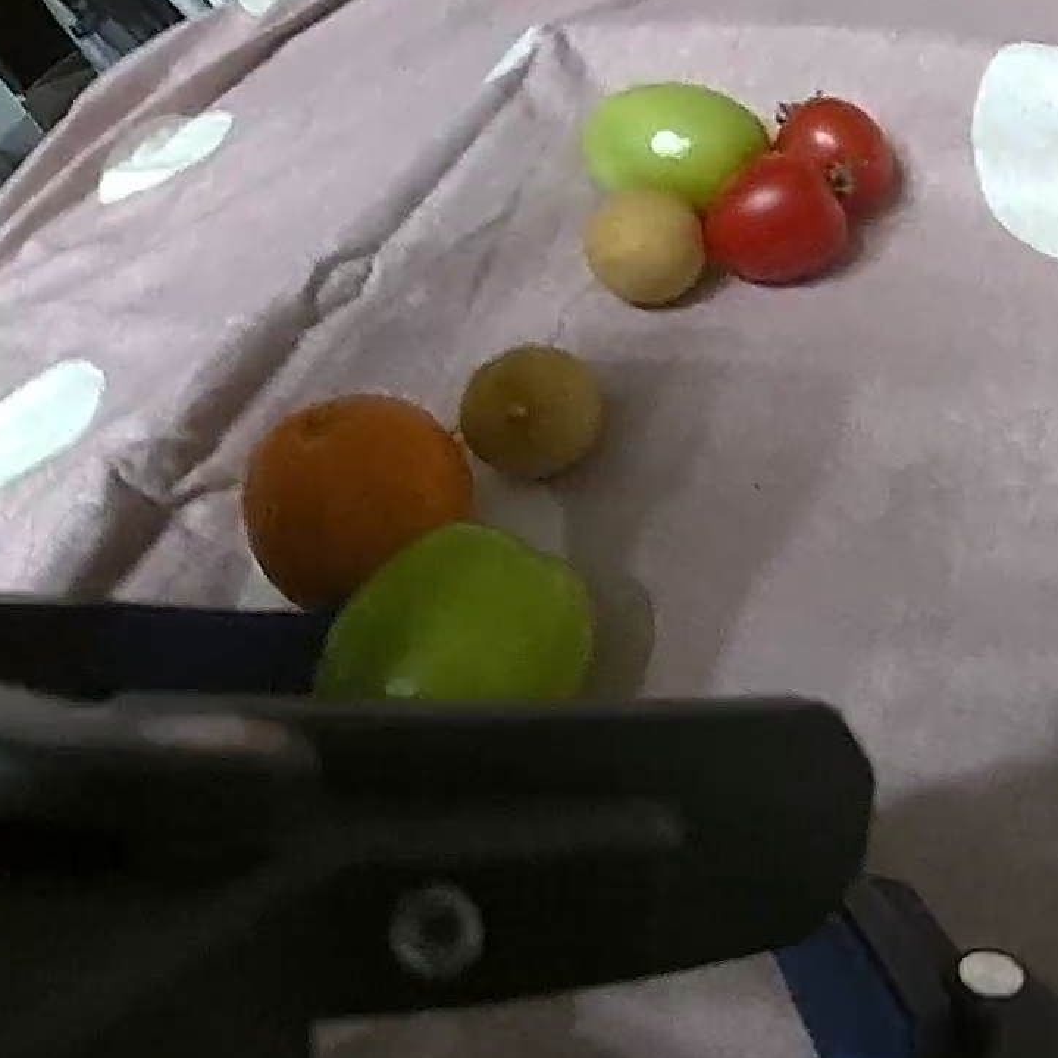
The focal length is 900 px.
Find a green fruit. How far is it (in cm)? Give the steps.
Pixel: (469, 619)
Endpoints: (341, 612), (591, 612)
Apparent span = 591 - 341 = 250 px
Physical span ~ 3.7 cm
Distance = focal length * physical span / apparent span = 900 * 3.7 / 250 = 13.3 cm
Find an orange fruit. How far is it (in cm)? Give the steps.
Pixel: (347, 479)
Endpoints: (253, 551), (439, 425)
Apparent span = sqrt((439 - 253)**2 + (551 - 425)**2) = 225 px
Physical span ~ 4.0 cm
Distance = focal length * physical span / apparent span = 900 * 4.0 / 225 = 16.0 cm
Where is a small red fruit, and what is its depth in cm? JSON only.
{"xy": [779, 228], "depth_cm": 17.3}
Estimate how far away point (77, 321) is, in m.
0.31
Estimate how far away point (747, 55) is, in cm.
20.3
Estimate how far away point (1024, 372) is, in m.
0.15
